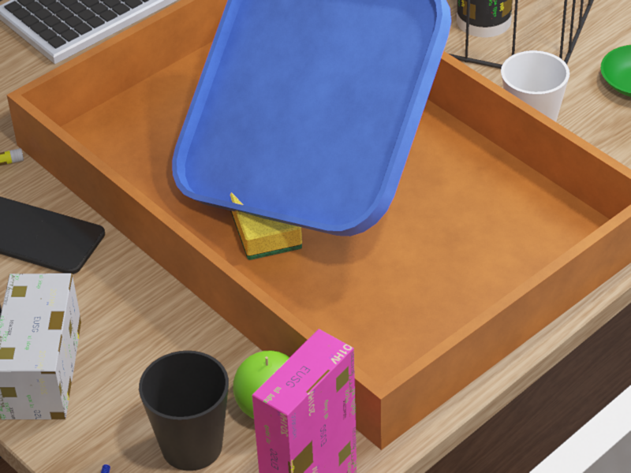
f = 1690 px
The box near (38, 345) appears at a camera distance of 1.6 m.
From where the picture was taken, the cup near (536, 80) is about 1.9 m away.
Straight-line distance, the cup near (536, 80) to the box near (38, 345): 0.7 m.
In the real scene, the spot at pixel (210, 254) and the spot at pixel (521, 394) are separated by 1.1 m, point to point.
The distance between the camera and the spot at pixel (551, 79) comes out to 1.9 m.
Measured point to point, the spot at pixel (132, 100) and the spot at pixel (551, 79) are 0.5 m apart.
